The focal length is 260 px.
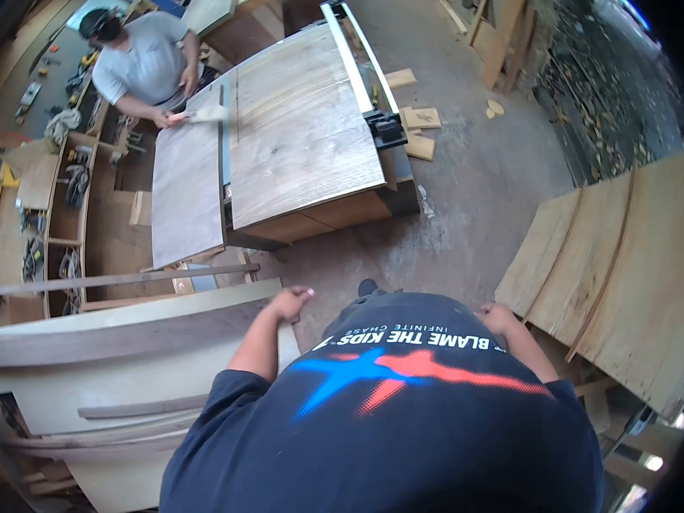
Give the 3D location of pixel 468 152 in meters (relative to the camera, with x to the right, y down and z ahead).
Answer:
(0.731, -0.588, 1.294)

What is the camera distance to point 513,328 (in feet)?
1.578

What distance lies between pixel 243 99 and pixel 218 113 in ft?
0.395

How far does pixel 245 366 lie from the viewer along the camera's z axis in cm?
40.8

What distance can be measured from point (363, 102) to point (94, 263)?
1941 mm

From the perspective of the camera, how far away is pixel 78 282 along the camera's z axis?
3.317ft

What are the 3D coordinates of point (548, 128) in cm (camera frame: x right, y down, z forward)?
(131.4, -79.9, 111.5)

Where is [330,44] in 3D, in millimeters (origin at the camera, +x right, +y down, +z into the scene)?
(-18, -684, 645)

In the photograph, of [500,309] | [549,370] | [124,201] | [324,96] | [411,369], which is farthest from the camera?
[124,201]

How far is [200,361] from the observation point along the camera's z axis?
1.175 meters

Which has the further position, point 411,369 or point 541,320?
point 541,320

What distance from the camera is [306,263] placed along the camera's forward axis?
161.8 cm

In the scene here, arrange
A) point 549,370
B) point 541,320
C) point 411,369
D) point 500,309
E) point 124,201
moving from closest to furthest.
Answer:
point 411,369 < point 549,370 < point 500,309 < point 541,320 < point 124,201

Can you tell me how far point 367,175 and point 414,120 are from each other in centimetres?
109.2

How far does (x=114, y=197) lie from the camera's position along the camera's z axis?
4.530 feet

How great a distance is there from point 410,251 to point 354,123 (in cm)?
92.2

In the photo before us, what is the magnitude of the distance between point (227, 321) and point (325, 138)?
1067mm

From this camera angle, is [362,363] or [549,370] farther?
[549,370]

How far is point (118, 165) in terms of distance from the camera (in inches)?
62.37

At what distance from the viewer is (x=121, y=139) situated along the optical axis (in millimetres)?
1419

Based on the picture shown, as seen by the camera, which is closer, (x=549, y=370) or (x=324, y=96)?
(x=549, y=370)

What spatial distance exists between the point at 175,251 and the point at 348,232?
3.195 ft

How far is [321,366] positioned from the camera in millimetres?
254
